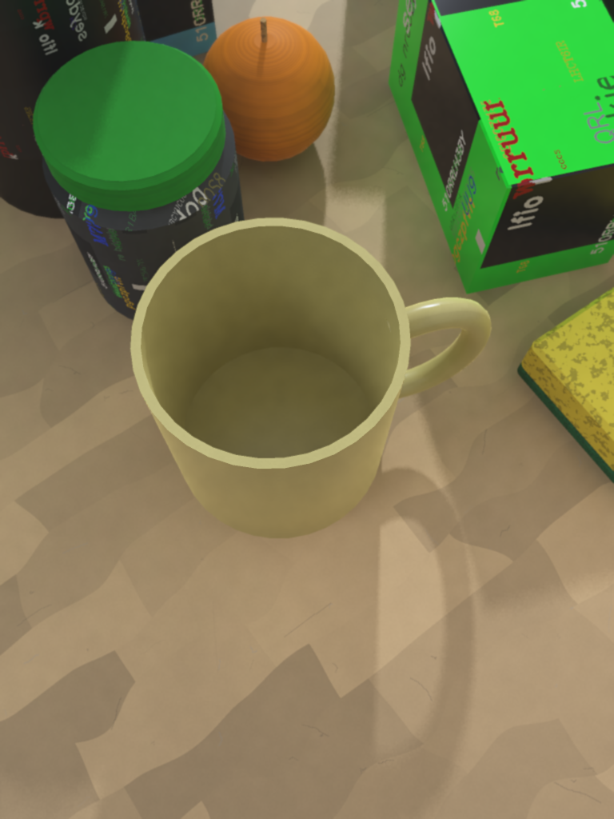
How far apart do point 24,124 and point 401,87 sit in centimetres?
17.0

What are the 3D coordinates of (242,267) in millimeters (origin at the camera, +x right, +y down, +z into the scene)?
(-22, -48, 263)

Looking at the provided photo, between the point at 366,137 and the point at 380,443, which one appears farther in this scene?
the point at 366,137

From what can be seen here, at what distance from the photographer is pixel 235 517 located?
278 millimetres

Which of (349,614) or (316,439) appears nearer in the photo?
(349,614)

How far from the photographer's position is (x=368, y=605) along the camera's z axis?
0.289 meters

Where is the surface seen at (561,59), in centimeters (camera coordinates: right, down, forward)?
(9.5, -13.1, 29.0)

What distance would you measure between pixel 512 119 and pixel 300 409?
0.134 m

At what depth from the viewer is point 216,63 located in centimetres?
32.3

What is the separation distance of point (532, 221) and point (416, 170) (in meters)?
0.086

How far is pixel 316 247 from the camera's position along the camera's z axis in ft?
0.821

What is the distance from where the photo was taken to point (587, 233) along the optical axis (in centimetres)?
31.3

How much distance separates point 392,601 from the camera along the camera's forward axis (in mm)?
290

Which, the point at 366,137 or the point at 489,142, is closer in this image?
the point at 489,142

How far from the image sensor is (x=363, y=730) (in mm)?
273

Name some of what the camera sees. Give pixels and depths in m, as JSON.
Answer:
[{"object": "jar", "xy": [136, 160], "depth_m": 0.247}]

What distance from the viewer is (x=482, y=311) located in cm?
25.5

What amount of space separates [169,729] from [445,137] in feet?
0.823
